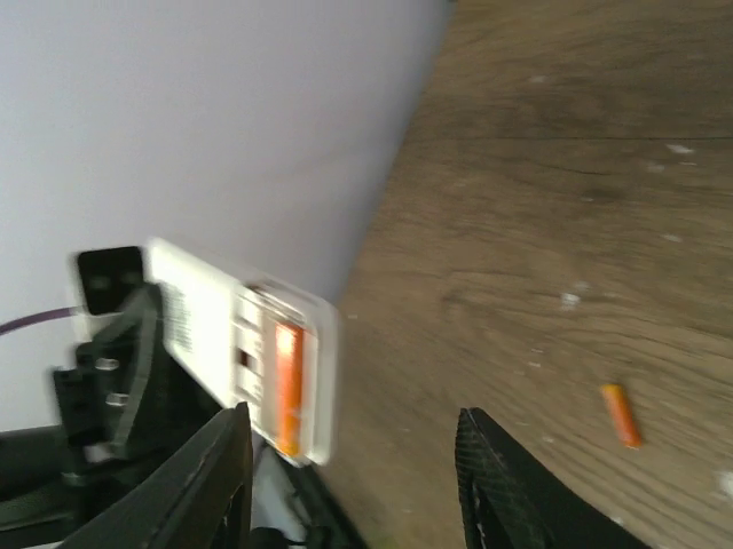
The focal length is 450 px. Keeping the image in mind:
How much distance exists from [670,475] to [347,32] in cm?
63.0

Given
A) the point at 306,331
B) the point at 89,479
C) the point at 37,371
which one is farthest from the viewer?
the point at 37,371

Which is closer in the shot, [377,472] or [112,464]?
[112,464]

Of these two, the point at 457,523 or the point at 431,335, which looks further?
the point at 431,335

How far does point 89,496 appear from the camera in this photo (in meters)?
0.263

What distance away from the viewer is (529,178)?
1.454 feet

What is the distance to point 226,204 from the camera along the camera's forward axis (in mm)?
615

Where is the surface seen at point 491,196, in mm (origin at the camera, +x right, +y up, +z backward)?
(136, 84, -477)

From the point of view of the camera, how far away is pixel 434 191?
0.557m

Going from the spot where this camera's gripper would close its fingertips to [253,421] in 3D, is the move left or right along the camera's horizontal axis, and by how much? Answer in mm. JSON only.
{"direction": "left", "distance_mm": 38}

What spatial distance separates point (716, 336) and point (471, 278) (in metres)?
0.219

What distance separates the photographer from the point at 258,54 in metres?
0.584

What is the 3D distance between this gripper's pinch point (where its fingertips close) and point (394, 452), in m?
0.431

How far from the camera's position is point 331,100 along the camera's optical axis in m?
0.650

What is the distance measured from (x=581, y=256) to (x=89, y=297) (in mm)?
364

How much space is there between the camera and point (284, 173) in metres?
0.645

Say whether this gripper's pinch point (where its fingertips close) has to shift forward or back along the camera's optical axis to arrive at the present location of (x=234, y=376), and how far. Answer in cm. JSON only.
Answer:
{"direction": "forward", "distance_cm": 5.6}

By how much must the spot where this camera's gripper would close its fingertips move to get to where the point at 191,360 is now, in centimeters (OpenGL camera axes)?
(-7.0, 0.0, -8.1)

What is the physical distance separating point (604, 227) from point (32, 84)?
593 mm

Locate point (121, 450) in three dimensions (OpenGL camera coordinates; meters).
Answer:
(-0.111, -0.080, -0.202)

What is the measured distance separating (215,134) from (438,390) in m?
0.426

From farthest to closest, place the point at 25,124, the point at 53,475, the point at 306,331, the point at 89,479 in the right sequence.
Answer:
the point at 25,124 → the point at 53,475 → the point at 89,479 → the point at 306,331

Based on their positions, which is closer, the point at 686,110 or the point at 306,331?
the point at 306,331

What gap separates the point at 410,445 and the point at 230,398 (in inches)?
14.32

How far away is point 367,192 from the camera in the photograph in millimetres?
720

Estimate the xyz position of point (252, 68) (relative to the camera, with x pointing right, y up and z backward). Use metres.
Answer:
(-0.147, 0.272, -0.585)

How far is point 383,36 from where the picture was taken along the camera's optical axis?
2.171ft
